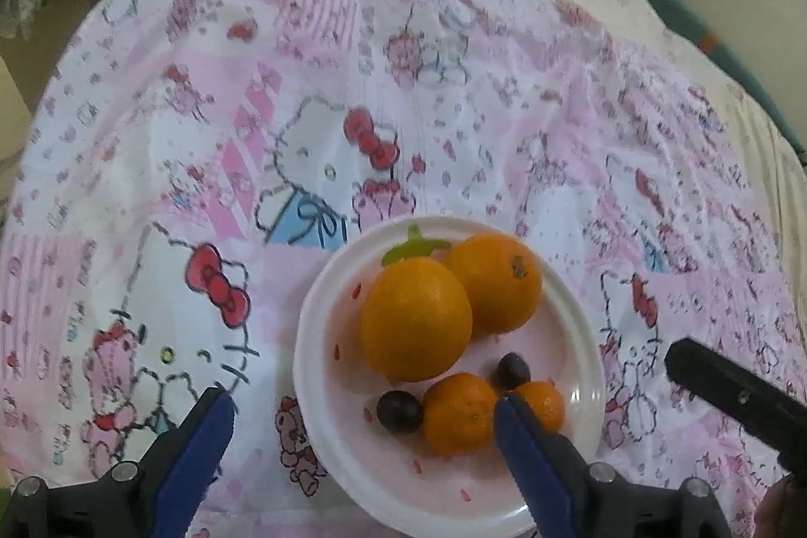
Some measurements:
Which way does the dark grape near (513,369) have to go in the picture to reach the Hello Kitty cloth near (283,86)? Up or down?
Up.

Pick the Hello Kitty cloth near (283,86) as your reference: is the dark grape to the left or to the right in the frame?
Right.

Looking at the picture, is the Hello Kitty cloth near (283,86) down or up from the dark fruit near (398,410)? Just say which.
Up.

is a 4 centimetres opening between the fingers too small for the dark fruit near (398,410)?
No.

